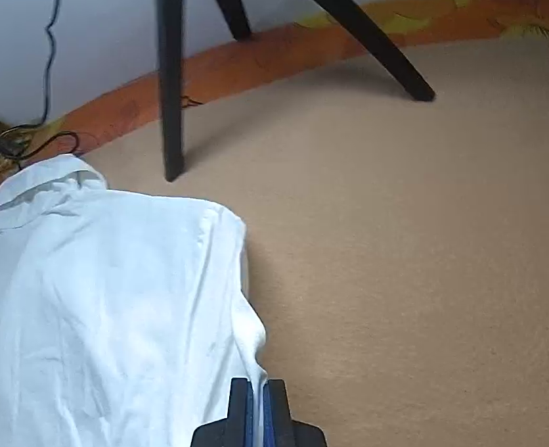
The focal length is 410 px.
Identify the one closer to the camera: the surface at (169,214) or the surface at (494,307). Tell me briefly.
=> the surface at (494,307)
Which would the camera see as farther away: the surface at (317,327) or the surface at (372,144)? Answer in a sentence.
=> I'd go with the surface at (372,144).
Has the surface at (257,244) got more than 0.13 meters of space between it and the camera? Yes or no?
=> yes
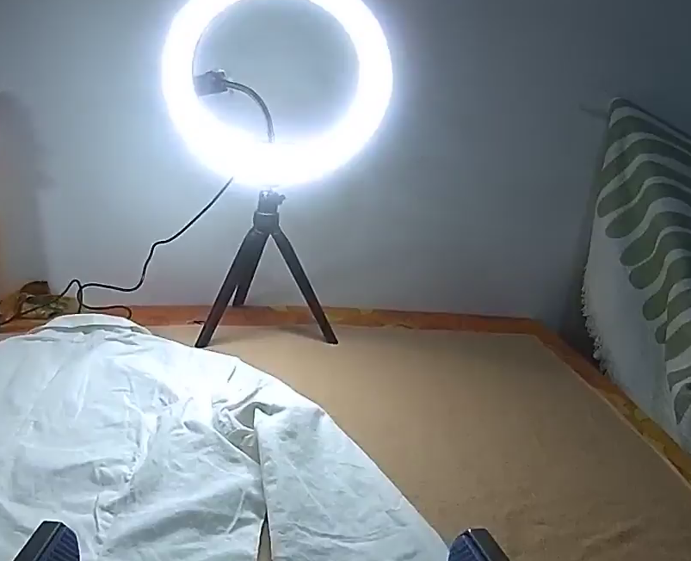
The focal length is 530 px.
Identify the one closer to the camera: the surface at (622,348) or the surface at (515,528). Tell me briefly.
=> the surface at (515,528)
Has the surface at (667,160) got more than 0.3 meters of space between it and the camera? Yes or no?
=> yes
